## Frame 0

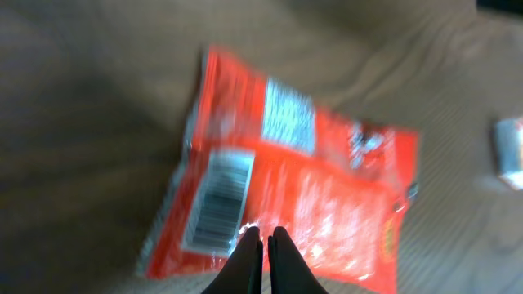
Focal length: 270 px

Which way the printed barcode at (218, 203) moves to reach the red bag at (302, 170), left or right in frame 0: right.
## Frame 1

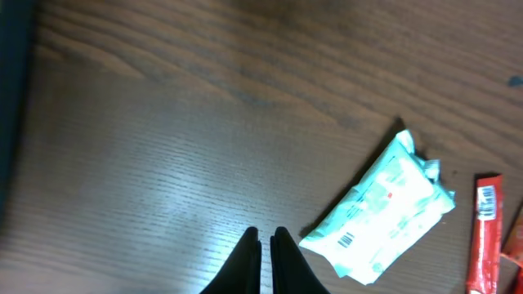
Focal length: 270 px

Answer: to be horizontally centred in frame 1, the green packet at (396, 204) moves left.
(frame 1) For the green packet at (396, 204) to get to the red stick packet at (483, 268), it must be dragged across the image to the right.
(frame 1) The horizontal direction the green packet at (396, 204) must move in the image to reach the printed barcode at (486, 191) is right.
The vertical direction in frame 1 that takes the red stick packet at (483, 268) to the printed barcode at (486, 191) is up.
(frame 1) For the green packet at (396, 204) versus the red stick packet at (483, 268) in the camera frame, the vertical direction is up.
